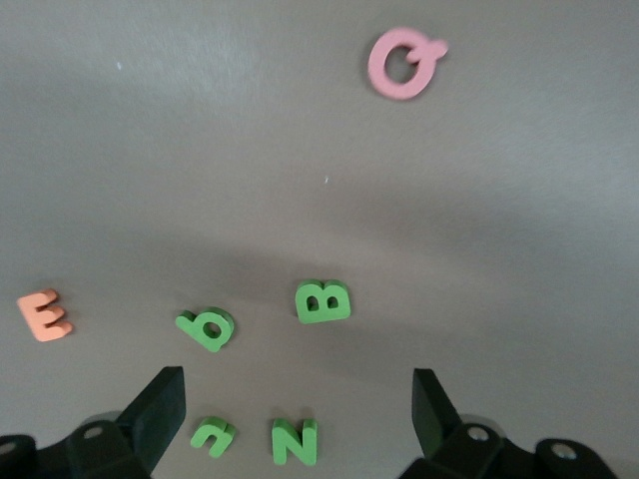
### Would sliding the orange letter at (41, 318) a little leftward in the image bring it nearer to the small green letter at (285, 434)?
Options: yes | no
no

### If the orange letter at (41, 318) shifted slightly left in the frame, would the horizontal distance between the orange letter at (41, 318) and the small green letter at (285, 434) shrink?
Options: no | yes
no

